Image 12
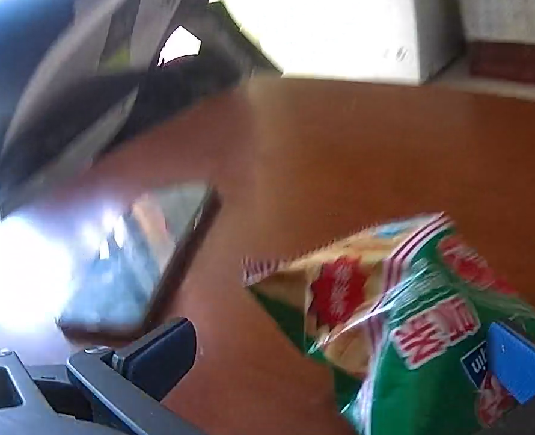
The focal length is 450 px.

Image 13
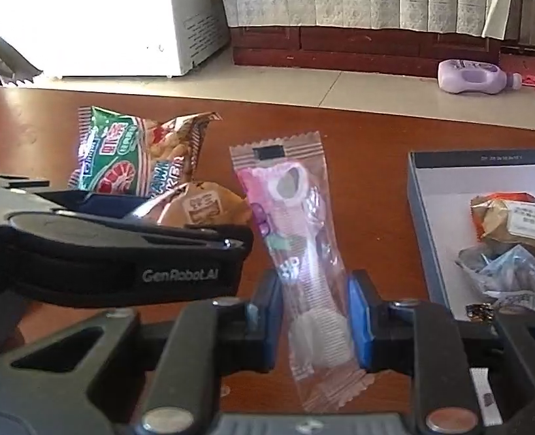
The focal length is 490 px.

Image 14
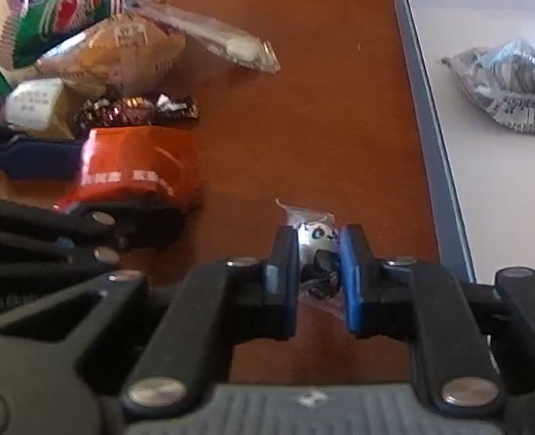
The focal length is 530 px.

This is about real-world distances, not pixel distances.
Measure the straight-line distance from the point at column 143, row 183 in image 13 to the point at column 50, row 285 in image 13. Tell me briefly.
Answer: Around 21.7 centimeters.
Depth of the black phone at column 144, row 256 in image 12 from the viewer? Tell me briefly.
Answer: Approximately 31.7 centimeters.
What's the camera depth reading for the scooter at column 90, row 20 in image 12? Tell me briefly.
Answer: About 79.6 centimeters from the camera.
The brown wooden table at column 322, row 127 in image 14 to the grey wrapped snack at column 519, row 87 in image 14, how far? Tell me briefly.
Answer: Best guess: 10.3 centimeters.
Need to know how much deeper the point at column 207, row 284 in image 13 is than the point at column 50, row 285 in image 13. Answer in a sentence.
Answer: The gap is 2.9 centimeters.
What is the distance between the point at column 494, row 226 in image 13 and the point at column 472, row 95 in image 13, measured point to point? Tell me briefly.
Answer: Roughly 155.2 centimeters in a straight line.
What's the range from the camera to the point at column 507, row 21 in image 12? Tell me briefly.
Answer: Depth: 148.3 centimeters.
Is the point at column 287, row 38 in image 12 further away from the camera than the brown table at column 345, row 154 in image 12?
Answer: yes
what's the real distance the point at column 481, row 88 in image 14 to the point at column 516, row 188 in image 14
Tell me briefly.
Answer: Around 5.5 centimeters, point to point.
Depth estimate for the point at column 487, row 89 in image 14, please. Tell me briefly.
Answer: Estimated at 23.8 centimeters.
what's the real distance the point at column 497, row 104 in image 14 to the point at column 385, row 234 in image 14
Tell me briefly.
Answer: Looks like 8.9 centimeters.
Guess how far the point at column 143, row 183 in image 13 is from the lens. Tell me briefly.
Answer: Somewhere near 34.8 centimeters.
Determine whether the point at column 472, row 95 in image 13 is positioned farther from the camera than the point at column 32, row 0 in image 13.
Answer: no
